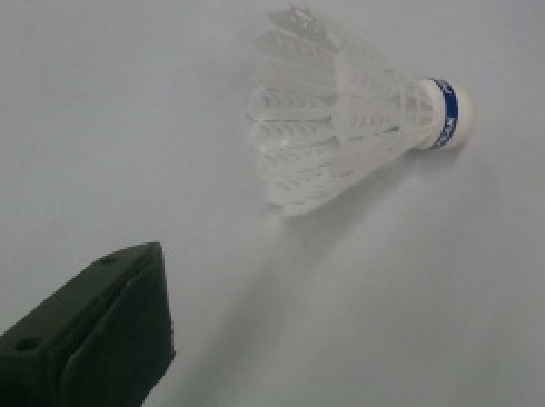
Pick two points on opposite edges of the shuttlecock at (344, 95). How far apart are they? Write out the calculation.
Real size ≈ 5.6 cm
Opposite edges: (306, 7), (377, 168)
Apparent size = √((377 − 306)² + (168 − 7)²) = 176 px
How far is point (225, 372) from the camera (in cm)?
15.4
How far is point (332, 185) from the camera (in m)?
0.171
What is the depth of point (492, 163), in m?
0.200
